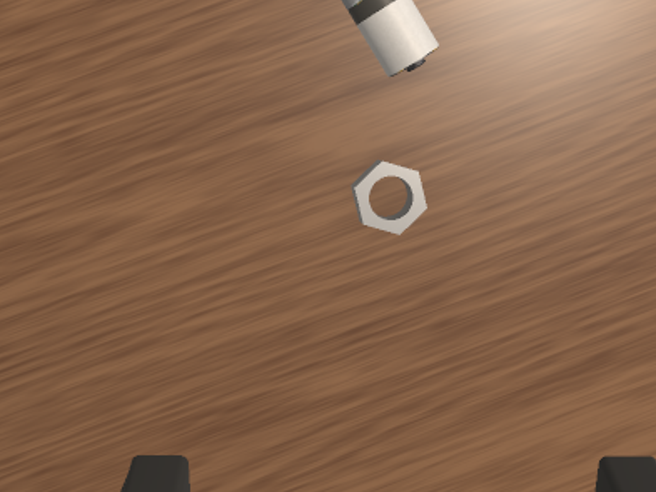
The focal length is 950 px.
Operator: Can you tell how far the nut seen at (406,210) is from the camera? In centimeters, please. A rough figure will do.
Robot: 23
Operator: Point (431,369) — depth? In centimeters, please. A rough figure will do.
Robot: 25
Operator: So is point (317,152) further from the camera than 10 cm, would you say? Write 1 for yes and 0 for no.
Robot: 1
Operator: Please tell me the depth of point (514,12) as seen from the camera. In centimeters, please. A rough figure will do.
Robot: 23
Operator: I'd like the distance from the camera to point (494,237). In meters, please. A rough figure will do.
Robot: 0.24
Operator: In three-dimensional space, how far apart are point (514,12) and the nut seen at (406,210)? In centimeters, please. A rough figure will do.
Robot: 6
